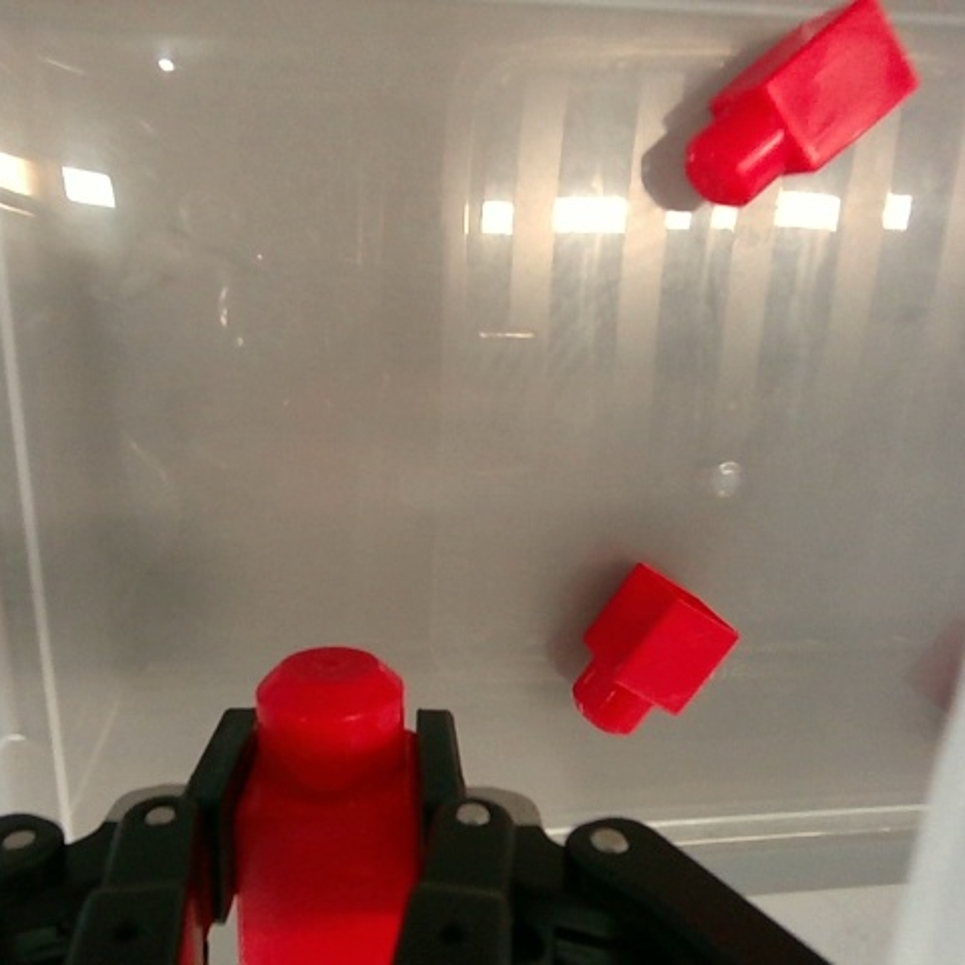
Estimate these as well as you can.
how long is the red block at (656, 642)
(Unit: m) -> 0.059 m.
